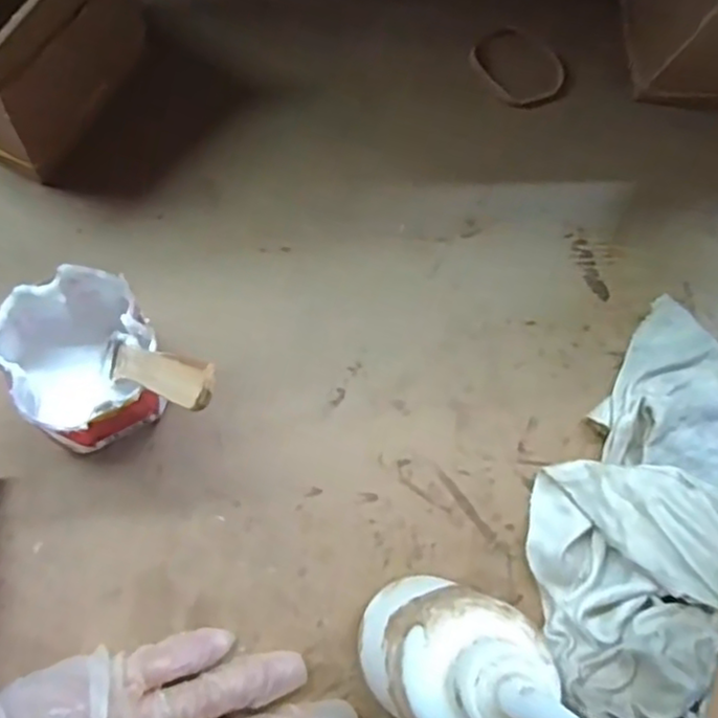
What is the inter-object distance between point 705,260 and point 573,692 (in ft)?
0.802

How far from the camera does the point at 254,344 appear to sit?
0.368m

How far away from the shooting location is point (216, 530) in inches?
13.41

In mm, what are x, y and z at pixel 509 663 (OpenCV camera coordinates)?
(43, 95, 236)

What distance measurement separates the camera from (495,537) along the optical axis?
0.365m

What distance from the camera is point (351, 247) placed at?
0.395 meters

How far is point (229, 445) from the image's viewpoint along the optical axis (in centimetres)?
35.2

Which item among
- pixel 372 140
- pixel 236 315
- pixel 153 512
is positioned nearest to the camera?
pixel 153 512

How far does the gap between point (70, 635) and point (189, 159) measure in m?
0.265

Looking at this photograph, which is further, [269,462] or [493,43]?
[493,43]

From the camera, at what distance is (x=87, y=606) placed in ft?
1.039

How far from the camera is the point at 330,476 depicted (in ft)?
1.177

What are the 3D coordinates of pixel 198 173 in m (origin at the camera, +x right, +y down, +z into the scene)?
(-0.097, -0.111, 0.384)

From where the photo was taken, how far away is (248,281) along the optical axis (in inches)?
14.88

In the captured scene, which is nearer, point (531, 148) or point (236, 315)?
point (236, 315)

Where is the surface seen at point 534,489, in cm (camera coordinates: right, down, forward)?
(8.2, 6.4, 37.4)

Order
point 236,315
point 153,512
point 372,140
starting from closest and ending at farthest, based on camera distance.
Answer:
point 153,512, point 236,315, point 372,140

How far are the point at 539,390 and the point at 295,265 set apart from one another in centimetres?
14.7

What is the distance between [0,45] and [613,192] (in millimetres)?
343

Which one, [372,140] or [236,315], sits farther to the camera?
[372,140]

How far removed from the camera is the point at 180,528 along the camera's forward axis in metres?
0.337

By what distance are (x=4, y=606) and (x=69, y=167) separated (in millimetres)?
241

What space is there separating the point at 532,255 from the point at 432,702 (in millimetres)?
248
